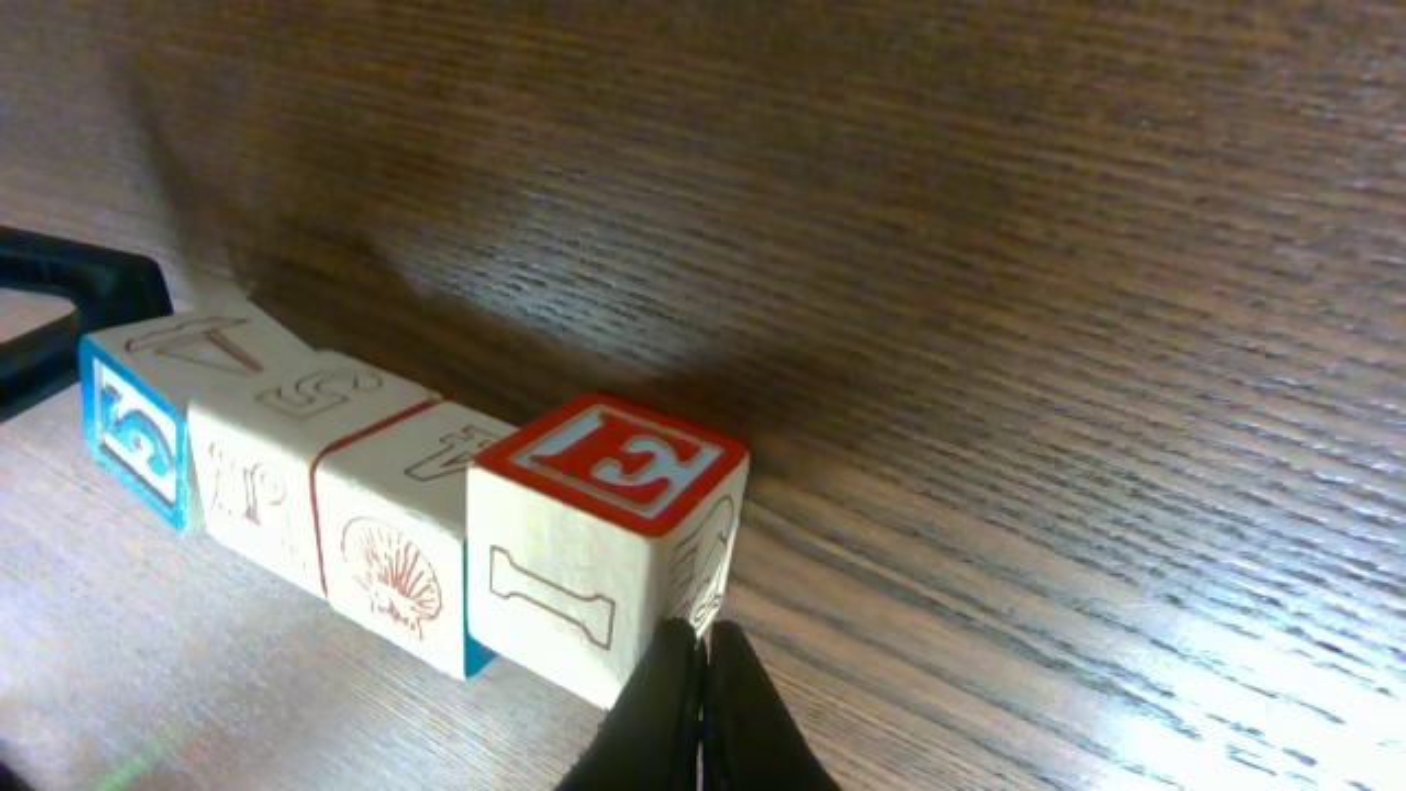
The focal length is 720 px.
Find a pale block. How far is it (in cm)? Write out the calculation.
Pixel: (271, 427)
Edge pixels: (231, 546), (341, 356)
Size in pixels = √((341 − 231)² + (546 − 356)²) = 220 px
Real size ≈ 3.9 cm
Distance = focal length × real size / size in pixels = 720 × 3.9 / 220 = 12.8 cm
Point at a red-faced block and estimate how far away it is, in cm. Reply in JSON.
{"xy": [607, 486], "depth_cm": 9.6}
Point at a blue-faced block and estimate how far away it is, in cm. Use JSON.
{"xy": [163, 361], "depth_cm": 13.0}
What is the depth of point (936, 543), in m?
0.102
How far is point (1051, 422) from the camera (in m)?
0.090
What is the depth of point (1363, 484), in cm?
7.8
